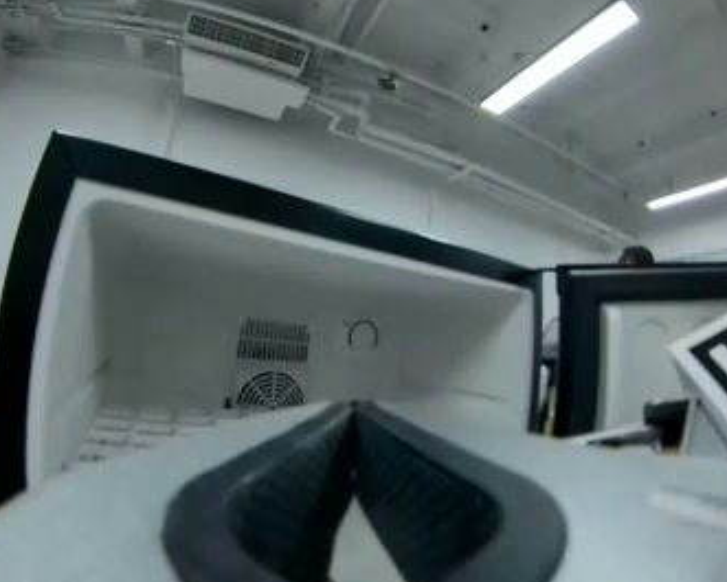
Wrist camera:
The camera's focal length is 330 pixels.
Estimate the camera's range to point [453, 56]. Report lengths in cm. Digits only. 246
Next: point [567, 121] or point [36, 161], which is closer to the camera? point [36, 161]
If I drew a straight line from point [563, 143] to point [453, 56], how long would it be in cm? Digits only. 208
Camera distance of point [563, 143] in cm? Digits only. 361
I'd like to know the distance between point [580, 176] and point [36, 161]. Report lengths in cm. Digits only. 601
